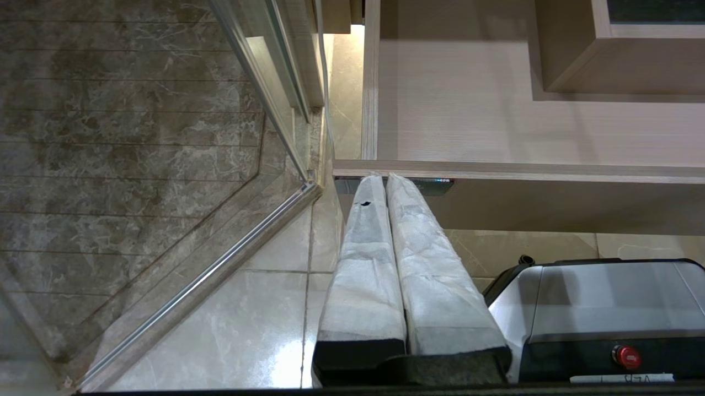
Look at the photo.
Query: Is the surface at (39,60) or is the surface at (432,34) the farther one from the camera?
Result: I'd go with the surface at (39,60).
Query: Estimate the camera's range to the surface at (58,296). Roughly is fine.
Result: Roughly 699 millimeters from the viewpoint.
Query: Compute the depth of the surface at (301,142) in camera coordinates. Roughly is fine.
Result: 730 millimeters.
